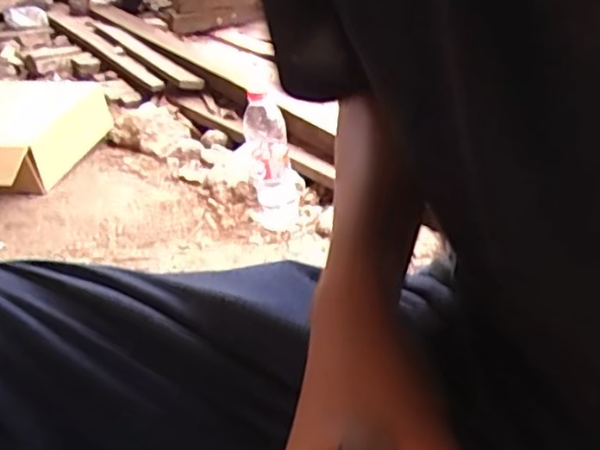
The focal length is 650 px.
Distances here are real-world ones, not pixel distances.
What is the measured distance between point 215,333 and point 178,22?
1641 millimetres

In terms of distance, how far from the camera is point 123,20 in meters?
2.004

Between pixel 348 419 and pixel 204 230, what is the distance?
2.801 ft

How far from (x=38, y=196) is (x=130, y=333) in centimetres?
88.8

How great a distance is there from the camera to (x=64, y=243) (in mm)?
1053

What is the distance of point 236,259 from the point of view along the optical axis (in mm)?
1005

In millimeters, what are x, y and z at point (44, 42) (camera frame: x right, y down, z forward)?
(-798, -569, 2050)

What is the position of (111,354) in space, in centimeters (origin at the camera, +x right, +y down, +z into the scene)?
(-10.8, 7.4, 37.5)

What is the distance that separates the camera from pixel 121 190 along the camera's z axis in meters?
1.213

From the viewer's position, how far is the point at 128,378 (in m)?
0.375

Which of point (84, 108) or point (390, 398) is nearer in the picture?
point (390, 398)

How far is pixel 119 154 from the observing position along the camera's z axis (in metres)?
1.310

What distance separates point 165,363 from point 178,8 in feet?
5.464

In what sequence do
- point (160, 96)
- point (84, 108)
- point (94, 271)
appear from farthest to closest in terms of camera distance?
point (160, 96) → point (84, 108) → point (94, 271)

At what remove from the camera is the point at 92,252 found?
3.424 feet

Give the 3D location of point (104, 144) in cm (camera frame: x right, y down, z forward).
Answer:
(-40.7, -16.8, 136.8)

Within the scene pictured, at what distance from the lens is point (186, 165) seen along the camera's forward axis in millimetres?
1262

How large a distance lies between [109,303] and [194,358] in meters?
0.059

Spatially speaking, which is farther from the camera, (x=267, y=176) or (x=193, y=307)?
(x=267, y=176)

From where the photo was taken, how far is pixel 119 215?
1.124m

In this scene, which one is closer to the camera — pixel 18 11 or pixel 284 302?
pixel 284 302

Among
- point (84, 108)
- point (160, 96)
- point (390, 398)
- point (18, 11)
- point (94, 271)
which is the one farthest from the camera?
point (18, 11)

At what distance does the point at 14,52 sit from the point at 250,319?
6.173 feet
